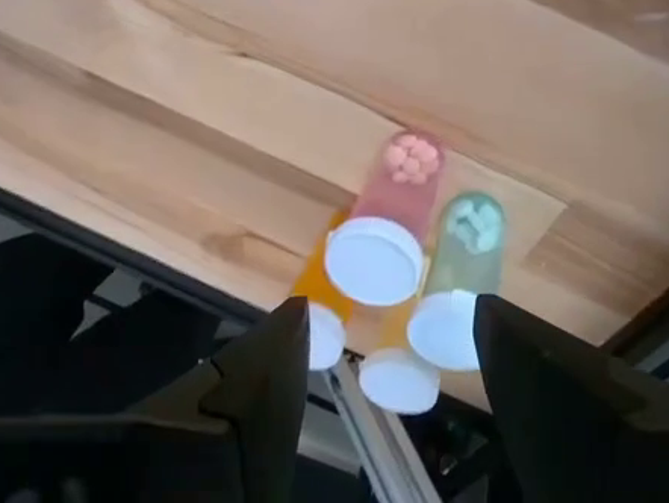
How close are the fingertips to the pink medicine bottle at pixel x=376, y=252, distance-wise?
A: 8.9 inches
B: 2.1 inches
C: 4.3 inches
D: 1.0 inches
Answer:
D
